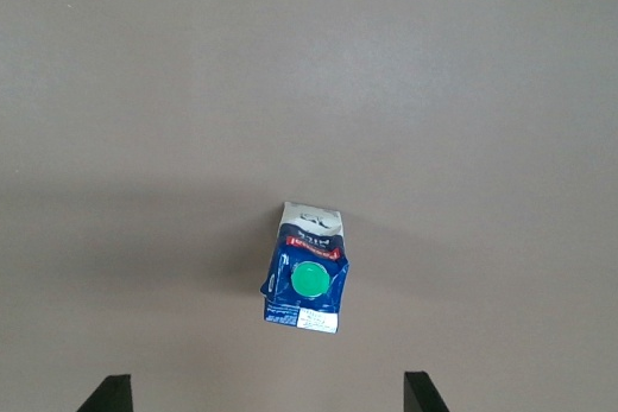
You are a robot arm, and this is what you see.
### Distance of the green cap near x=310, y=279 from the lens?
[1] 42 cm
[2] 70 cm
[1] 42 cm

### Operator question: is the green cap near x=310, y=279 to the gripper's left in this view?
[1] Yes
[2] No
[2] No

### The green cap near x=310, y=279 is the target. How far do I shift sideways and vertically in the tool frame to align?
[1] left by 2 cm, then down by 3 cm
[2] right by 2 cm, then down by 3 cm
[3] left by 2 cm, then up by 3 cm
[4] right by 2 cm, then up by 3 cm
[2] right by 2 cm, then down by 3 cm

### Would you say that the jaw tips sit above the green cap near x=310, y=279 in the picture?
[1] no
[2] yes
[1] no

